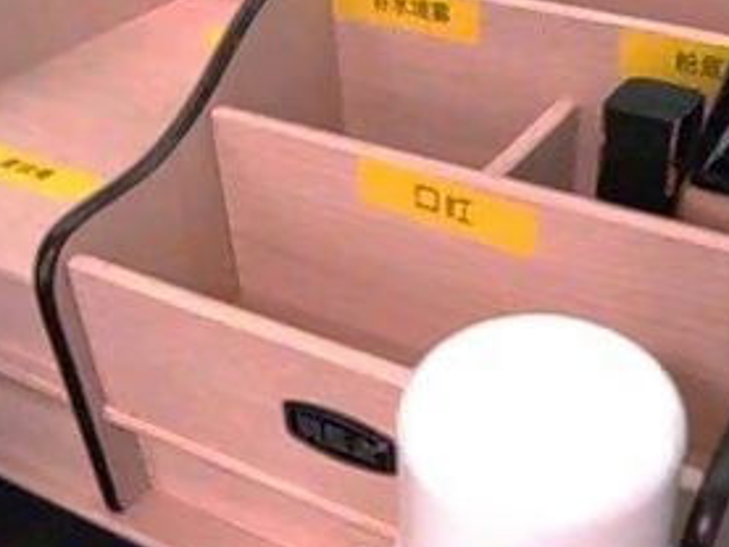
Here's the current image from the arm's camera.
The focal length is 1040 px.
**How far from the camera would you say the surface at <85, 453> is, in cm? No need to be exact.**
Roughly 30 cm

**Please tell me the depth of the surface at <161, 519> as seen from the camera. (in cm) No need to be exact.**
Roughly 30 cm

**Camera-to-surface at <235, 132> range, in cm? No need to be exact.**
Roughly 28 cm

**What's nearer the camera in this picture, the surface at <532, 330> or the surface at <519, 90>?**
The surface at <532, 330>

**Can you tell how far the surface at <59, 522> is from the camera, in cm? No need to be exact.**
Roughly 31 cm

**Find the distance between the surface at <588, 516> and the camera. (in cm) No need to be exact.**
Roughly 11 cm

